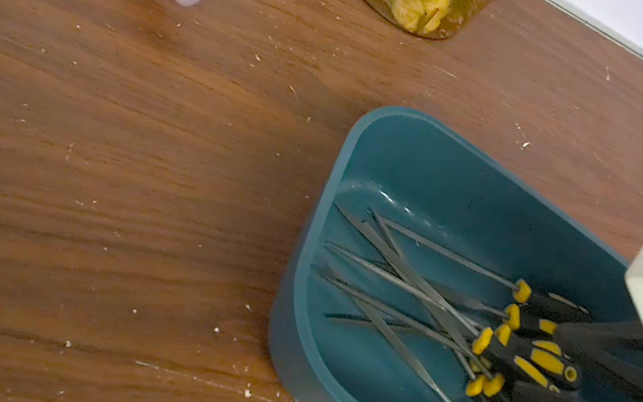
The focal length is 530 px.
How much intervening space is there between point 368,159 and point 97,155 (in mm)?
152

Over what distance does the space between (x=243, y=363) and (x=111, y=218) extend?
9.4cm

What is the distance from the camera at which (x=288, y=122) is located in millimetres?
339

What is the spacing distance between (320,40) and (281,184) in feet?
0.382

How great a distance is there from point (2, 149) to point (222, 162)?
0.104m

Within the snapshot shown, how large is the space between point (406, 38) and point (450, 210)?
0.489ft

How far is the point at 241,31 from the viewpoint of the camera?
0.348 m

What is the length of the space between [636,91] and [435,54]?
30.6 cm

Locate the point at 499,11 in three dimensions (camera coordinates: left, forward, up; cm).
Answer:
(-17.5, 50.5, 17.1)

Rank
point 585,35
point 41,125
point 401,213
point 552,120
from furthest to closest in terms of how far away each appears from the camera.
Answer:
point 585,35 > point 552,120 > point 401,213 > point 41,125

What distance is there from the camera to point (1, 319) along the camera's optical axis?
23.2 cm

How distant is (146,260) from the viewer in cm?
26.8

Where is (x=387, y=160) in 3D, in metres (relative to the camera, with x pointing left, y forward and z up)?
(-0.043, 0.330, 0.023)

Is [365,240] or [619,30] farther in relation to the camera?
[619,30]

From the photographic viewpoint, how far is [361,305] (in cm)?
30.2

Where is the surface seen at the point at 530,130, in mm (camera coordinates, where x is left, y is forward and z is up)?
(-186, 458, 58)

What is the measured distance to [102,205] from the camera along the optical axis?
268 mm

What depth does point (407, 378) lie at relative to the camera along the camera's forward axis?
30.4 centimetres

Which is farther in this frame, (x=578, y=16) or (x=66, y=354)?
(x=578, y=16)

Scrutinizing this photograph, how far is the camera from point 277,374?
266 millimetres

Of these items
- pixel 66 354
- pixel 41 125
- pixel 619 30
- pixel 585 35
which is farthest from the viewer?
pixel 619 30

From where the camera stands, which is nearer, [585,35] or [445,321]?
[445,321]

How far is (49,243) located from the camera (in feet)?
0.826
